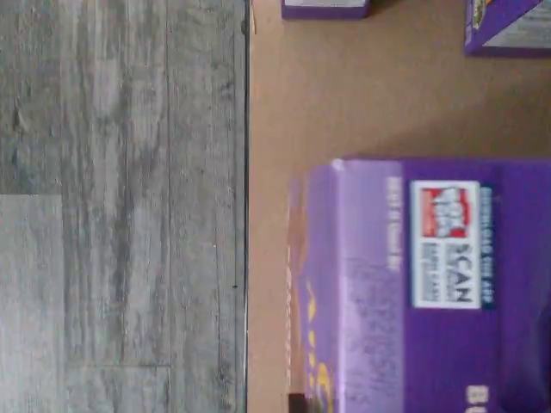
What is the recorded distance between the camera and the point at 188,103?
37.2cm

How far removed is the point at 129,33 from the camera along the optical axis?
0.369 metres

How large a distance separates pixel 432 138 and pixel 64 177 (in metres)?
0.254

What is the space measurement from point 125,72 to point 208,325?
0.627 ft

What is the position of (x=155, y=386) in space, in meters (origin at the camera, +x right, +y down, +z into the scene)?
(-0.093, 0.125, 0.382)

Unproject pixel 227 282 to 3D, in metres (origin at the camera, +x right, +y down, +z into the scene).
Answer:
(-0.040, 0.049, 0.379)

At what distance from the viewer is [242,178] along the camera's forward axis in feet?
1.231

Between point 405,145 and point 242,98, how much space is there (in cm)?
12.9

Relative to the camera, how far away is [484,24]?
26.9 centimetres

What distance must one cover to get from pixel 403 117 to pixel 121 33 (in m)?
0.208

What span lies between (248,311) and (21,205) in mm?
190

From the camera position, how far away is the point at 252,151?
0.305 meters

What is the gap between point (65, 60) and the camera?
370mm

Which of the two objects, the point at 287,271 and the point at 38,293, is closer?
the point at 287,271

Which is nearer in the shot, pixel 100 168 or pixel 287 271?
pixel 287 271

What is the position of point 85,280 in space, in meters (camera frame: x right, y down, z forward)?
(-0.143, 0.046, 0.378)

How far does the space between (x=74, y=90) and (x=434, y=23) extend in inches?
9.69

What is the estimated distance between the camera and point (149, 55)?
1.214 feet

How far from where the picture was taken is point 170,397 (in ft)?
1.254

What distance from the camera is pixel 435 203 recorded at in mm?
103

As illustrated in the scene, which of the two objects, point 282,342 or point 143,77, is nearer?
point 282,342
